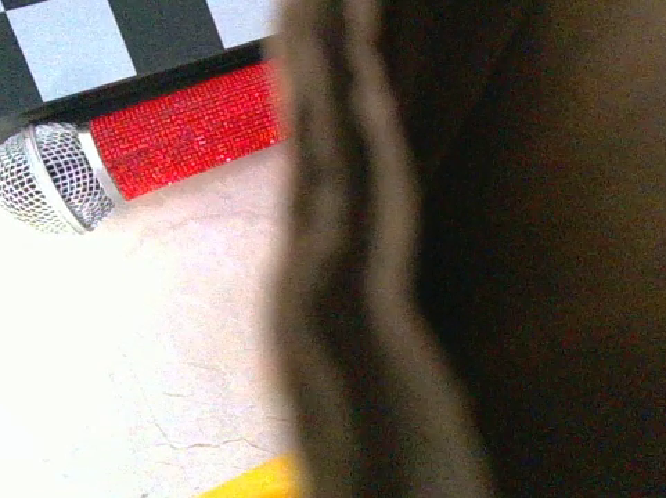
For moving the red glittery cylinder to the black-and-white checkerboard located at 65,6, state the direction in the image: up or down. Answer: up
Determine whether the red glitter microphone must move left or right to become horizontally centred in the image. Answer: right
In the camera image, is the black-and-white checkerboard located at 65,6 up or down from the red glitter microphone? Answer: up
Toward which side of the frame must the red glittery cylinder be moved to get to the red glitter microphone? Say left or right. Answer: left
which way does the black-and-white checkerboard located at 65,6 need to move to get to the red glittery cylinder? left or right? Answer: right
Is the red glittery cylinder too wide for fingers limited to a 2.4 inches opening? Yes or no? Answer: no
